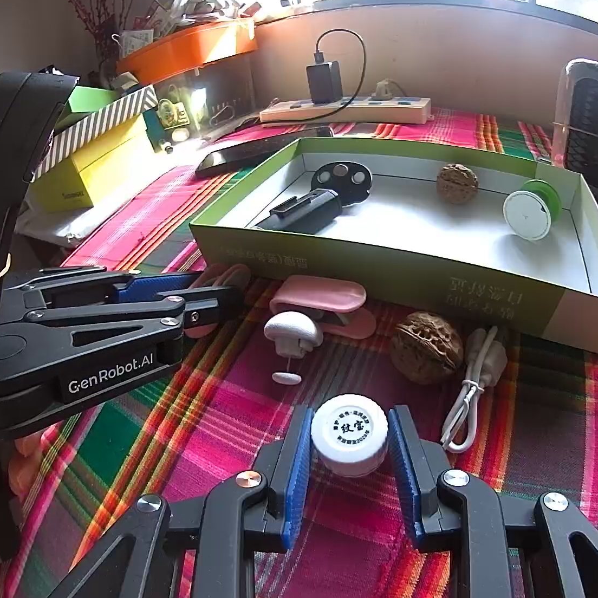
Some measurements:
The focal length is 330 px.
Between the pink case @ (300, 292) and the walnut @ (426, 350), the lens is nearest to the walnut.
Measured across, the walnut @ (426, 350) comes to 1 in.
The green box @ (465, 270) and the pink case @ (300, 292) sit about 3 in from each other.
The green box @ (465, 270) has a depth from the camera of 5 in.
